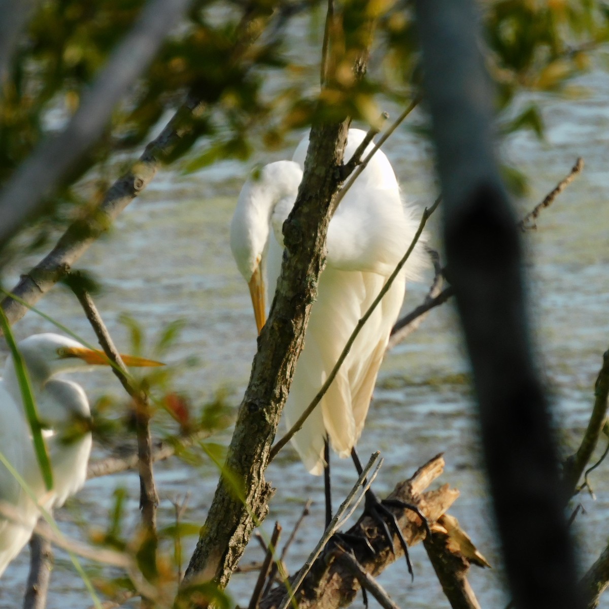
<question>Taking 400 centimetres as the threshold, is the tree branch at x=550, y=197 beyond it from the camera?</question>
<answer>No.</answer>
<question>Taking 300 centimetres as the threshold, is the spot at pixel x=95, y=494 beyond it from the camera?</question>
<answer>No.</answer>
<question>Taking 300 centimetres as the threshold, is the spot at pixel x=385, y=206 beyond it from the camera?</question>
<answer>No.</answer>
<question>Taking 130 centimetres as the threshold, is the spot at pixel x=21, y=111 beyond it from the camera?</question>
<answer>No.</answer>
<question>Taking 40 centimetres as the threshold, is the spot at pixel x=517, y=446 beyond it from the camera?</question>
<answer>Yes.</answer>
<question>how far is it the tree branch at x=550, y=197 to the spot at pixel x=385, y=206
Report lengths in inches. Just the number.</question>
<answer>13.9</answer>
